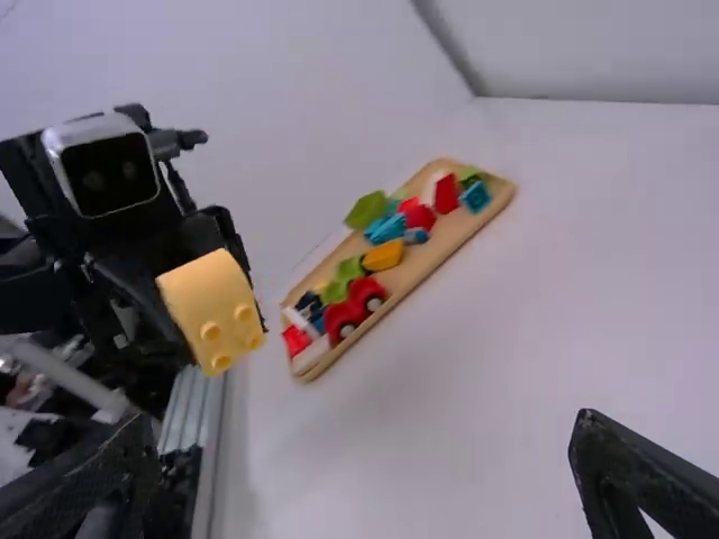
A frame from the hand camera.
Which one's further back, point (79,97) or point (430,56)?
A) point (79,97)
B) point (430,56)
B) point (430,56)
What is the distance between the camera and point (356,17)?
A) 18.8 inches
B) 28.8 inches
B) 28.8 inches
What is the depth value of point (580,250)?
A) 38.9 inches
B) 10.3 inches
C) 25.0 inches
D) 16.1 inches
D) 16.1 inches
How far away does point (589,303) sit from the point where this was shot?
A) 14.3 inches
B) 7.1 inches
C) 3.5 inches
A) 14.3 inches
